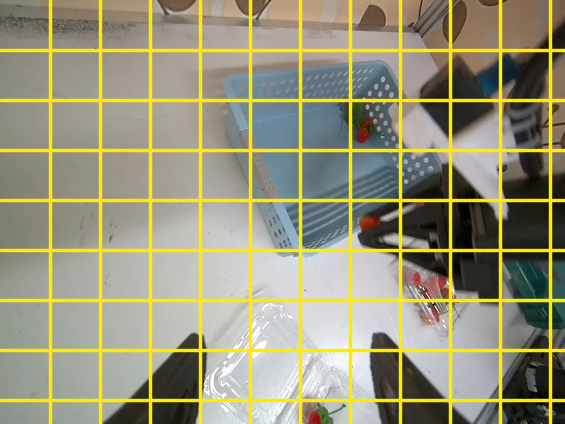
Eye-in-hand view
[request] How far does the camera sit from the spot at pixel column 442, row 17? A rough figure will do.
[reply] 25 inches
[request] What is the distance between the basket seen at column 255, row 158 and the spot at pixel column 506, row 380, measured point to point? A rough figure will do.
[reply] 22 inches
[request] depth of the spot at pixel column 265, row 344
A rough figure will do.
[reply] 11 inches
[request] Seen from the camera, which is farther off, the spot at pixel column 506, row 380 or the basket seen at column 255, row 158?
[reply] the spot at pixel column 506, row 380
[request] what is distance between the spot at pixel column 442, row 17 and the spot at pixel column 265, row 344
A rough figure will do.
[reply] 34 inches
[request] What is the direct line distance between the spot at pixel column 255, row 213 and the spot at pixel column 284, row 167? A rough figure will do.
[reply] 3 inches
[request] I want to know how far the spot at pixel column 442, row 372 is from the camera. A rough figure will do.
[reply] 14 inches
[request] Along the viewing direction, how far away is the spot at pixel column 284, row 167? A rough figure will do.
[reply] 14 inches
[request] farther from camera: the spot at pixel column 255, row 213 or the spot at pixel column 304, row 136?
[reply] the spot at pixel column 304, row 136
